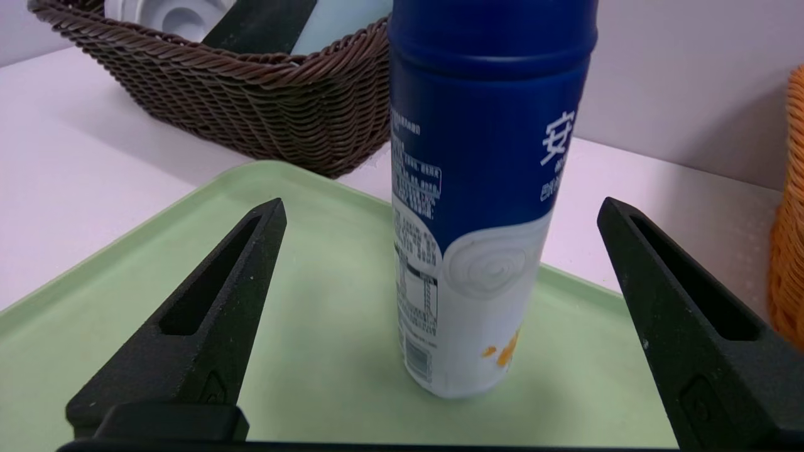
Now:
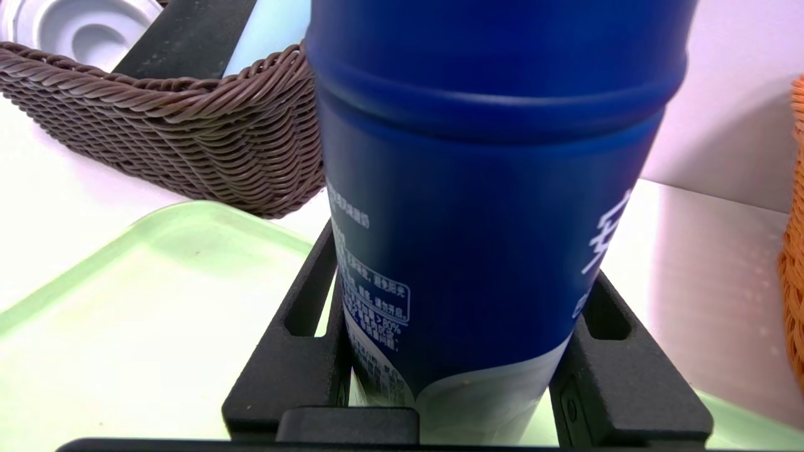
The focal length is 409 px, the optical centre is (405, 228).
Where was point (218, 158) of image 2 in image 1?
[294, 121]
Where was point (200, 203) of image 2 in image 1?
[270, 162]
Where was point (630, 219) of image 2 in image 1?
[641, 192]
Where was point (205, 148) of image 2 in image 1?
[285, 112]
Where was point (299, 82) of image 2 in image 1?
[365, 60]
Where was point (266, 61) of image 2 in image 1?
[341, 42]
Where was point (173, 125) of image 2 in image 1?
[266, 91]
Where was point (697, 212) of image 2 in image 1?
[703, 188]
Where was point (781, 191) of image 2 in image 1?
[780, 172]
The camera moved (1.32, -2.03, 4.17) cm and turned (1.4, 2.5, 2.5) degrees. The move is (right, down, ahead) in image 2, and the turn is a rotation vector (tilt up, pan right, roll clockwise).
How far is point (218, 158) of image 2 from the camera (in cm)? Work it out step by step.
Match in image 1: (294, 121)
Lens distortion: small
Without the rotation = (294, 121) rotated by (-1.4, -2.5, -2.5) degrees = (271, 136)
Shift in x = 271 - 218 = 53 px
Pixels from centre = 271 - 405 = -134 px
Depth = (focal length * move right - pixels from centre * move ahead) / shift = (409 * 1.32 - (-134) * 4.17) / 53 = (539.88 - (-558.78)) / 53 = 1098.66 / 53 = 20.7 cm
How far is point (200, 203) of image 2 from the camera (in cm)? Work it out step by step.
Match in image 1: (270, 162)
Lens distortion: small
Without the rotation = (270, 162) rotated by (-1.4, -2.5, -2.5) degrees = (248, 178)
Shift in x = 248 - 200 = 48 px
Pixels from centre = 248 - 405 = -157 px
Depth = (focal length * move right - pixels from centre * move ahead) / shift = (409 * 1.32 - (-157) * 4.17) / 48 = (539.88 - (-654.69)) / 48 = 1194.57 / 48 = 24.9 cm
